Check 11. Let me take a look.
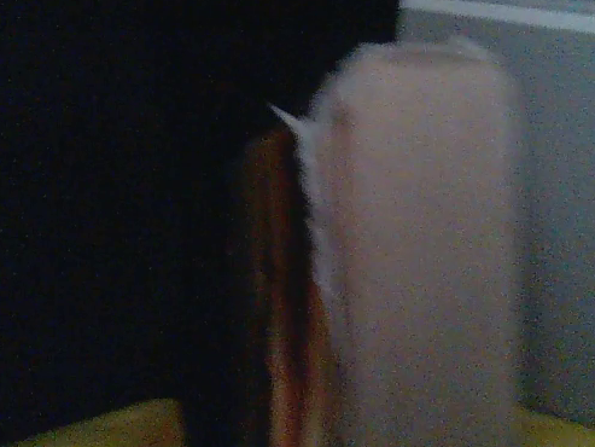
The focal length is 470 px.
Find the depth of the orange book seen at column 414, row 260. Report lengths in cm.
Approximately 6.1 centimeters
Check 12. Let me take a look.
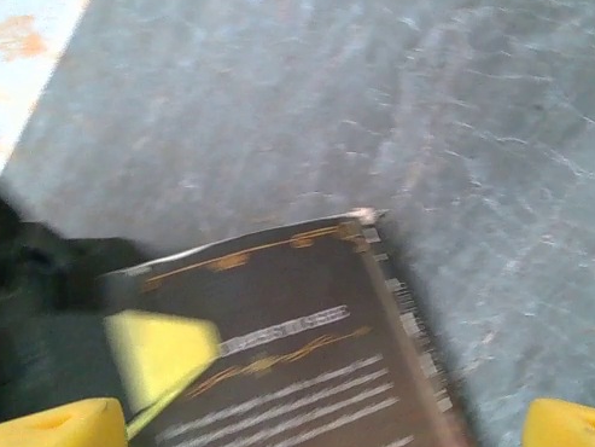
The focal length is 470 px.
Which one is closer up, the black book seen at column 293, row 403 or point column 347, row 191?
The black book seen at column 293, row 403
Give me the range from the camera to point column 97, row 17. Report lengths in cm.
Approximately 50.3 centimeters
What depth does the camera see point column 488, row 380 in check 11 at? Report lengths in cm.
Approximately 6.2 centimeters
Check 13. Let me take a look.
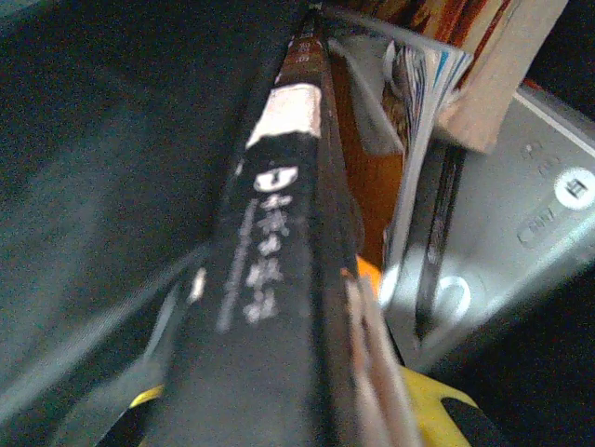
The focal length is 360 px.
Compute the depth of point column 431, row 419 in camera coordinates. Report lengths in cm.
Approximately 5.8 centimeters
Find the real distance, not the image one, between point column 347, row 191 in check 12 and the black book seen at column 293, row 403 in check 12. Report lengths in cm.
Approximately 12.7 centimeters
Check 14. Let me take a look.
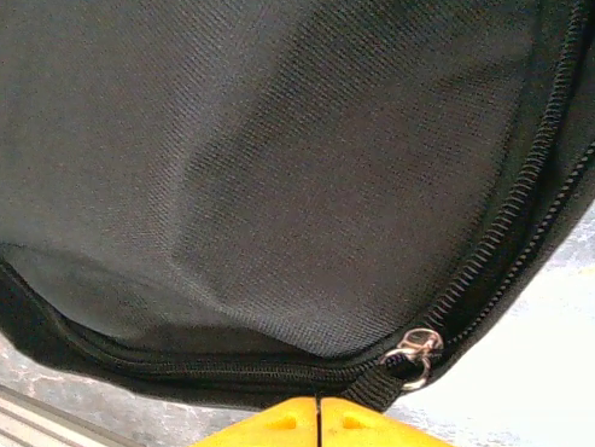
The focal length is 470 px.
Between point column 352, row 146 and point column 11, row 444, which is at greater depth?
Point column 11, row 444
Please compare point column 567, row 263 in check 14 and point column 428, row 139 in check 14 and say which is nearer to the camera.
Point column 428, row 139 in check 14
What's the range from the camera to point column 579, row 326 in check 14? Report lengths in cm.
Approximately 19.4 centimeters
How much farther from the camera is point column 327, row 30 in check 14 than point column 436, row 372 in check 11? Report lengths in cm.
6.7 centimeters
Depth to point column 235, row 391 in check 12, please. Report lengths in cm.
Approximately 18.4 centimeters
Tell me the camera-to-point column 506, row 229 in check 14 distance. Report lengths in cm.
Approximately 13.4 centimeters
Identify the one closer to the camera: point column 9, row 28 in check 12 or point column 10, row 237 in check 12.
Point column 10, row 237 in check 12
